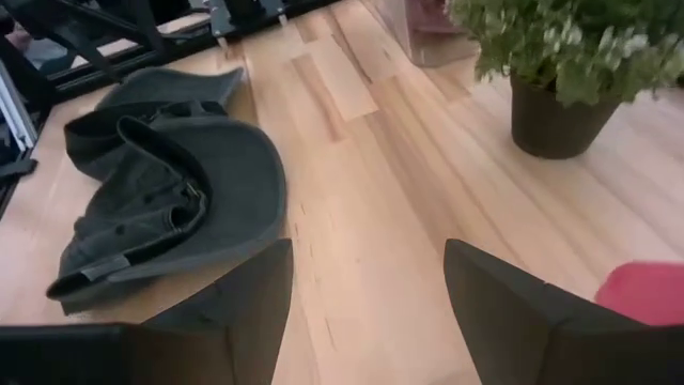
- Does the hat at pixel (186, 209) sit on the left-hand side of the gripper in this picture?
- Yes.
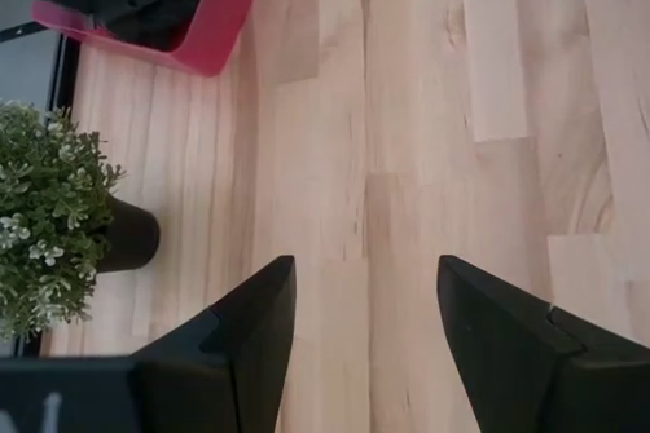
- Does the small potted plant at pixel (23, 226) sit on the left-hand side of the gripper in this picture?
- Yes.
